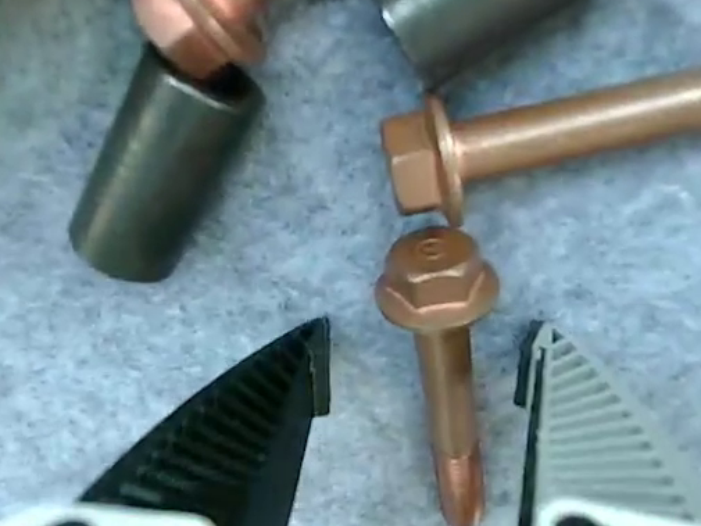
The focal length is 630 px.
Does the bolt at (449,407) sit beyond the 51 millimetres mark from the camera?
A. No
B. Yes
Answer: B.
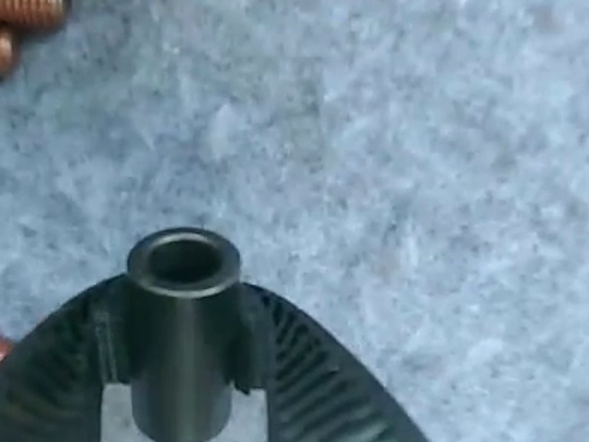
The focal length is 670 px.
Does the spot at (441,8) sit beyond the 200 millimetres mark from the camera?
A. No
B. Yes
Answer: A.
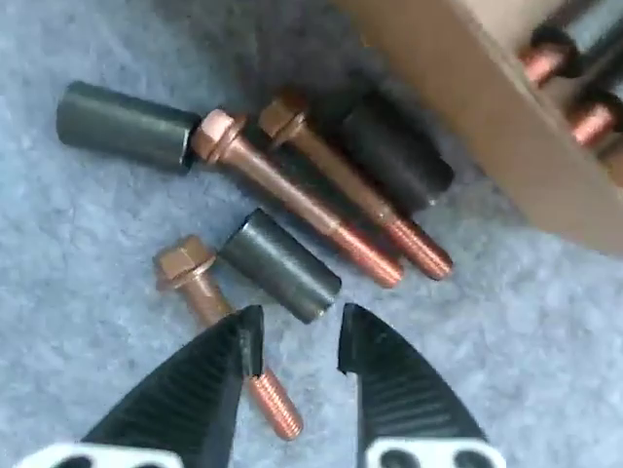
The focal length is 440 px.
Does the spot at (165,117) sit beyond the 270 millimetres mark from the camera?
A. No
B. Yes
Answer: A.
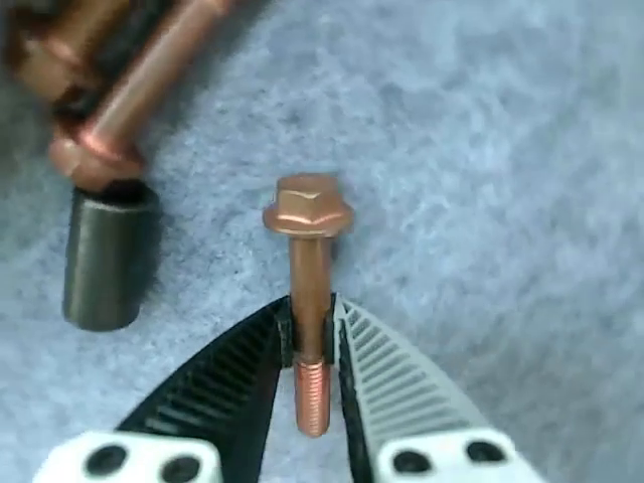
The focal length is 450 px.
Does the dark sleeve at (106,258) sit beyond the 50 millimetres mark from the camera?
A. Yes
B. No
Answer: A.
